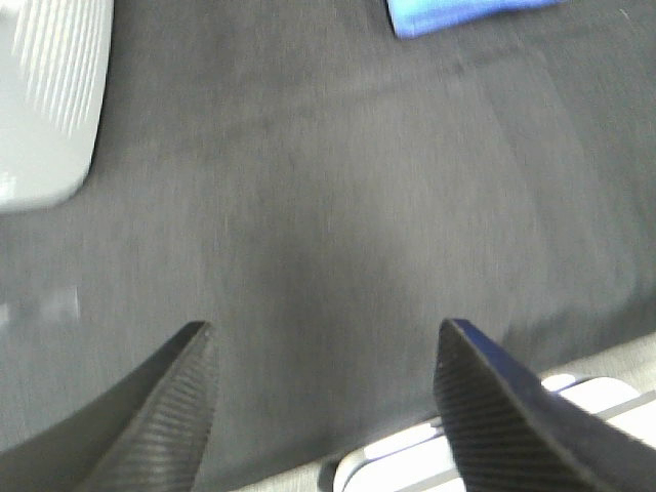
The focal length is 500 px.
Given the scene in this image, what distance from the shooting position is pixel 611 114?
46.1 cm

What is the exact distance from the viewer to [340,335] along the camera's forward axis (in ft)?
1.327

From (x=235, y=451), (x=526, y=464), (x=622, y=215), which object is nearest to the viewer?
(x=526, y=464)

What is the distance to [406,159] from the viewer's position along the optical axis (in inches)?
17.35

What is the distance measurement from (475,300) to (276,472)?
0.204 metres

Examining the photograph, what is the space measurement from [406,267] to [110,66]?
1.007ft

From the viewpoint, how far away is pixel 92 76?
1.317ft

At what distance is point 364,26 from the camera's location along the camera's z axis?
1.522ft

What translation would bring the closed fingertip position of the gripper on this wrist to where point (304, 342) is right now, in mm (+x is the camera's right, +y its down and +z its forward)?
(-17, 63, 281)

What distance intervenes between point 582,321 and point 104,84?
0.441 metres

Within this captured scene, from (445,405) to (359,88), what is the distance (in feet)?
1.227

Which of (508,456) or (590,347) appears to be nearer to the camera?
(508,456)

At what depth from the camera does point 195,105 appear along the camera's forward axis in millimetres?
439

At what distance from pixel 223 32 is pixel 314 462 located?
0.368 m

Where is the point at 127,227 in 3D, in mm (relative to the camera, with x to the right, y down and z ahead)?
(-161, 3, 413)

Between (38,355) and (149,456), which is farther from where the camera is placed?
(38,355)

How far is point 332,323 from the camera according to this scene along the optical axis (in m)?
0.406

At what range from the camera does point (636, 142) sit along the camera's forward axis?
45.7cm

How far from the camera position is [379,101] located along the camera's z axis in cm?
45.0

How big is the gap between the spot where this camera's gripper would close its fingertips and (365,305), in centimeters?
29.4

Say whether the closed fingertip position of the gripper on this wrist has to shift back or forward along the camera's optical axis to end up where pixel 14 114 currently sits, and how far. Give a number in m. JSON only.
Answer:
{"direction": "forward", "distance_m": 0.182}

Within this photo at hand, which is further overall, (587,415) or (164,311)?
(164,311)

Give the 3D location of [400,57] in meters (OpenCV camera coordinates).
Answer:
(0.067, -0.150, 0.460)

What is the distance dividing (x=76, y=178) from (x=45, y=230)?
51 mm

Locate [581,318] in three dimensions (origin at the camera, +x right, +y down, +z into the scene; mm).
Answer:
(210, 78, 420)

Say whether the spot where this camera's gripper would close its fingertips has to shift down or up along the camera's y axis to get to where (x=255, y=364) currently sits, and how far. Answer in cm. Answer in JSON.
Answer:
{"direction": "down", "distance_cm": 7.8}

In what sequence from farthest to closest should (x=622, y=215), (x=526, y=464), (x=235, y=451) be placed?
(x=622, y=215), (x=235, y=451), (x=526, y=464)
